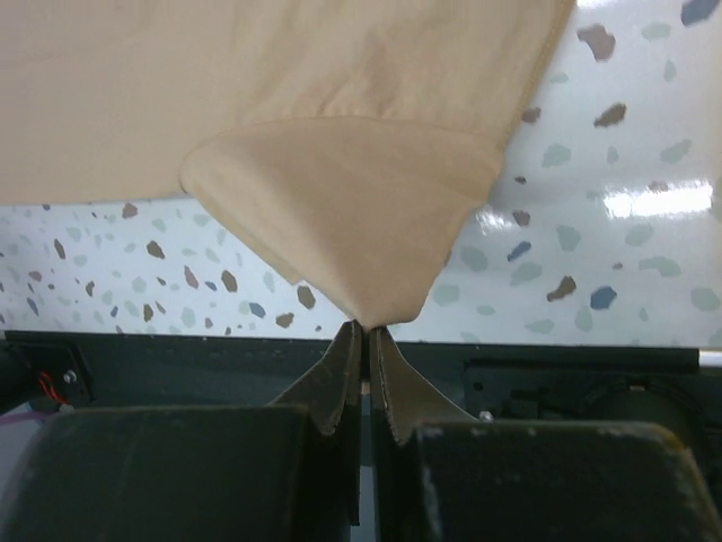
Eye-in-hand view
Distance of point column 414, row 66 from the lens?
243 mm
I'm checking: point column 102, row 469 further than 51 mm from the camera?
no
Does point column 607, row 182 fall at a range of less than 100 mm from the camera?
no
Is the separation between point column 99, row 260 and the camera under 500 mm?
yes
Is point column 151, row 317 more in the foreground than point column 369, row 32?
no
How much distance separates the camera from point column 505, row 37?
223 mm
